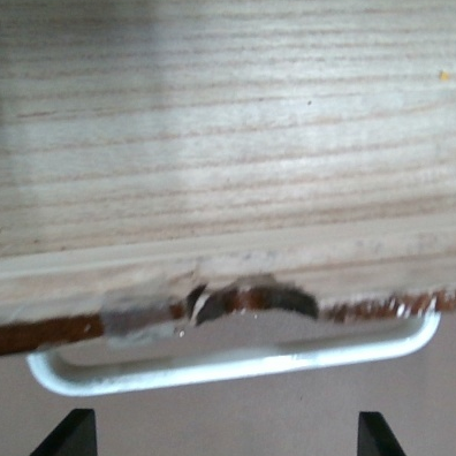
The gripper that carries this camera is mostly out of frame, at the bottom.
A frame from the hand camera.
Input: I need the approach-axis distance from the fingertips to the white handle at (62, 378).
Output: 1.0 cm
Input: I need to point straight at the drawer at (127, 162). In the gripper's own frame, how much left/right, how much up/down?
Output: left by 4.3 cm, up by 10.4 cm
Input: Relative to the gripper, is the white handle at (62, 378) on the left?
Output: yes
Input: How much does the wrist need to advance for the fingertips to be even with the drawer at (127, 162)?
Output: 3.0 cm
